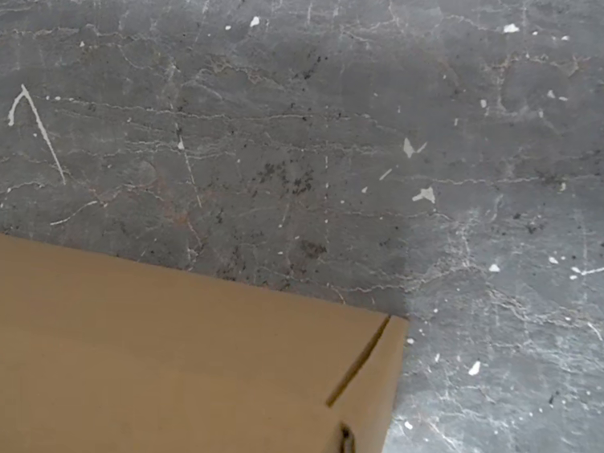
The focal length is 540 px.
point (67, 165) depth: 32.3 cm
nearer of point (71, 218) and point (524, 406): Point (524, 406)
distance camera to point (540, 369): 25.1 cm
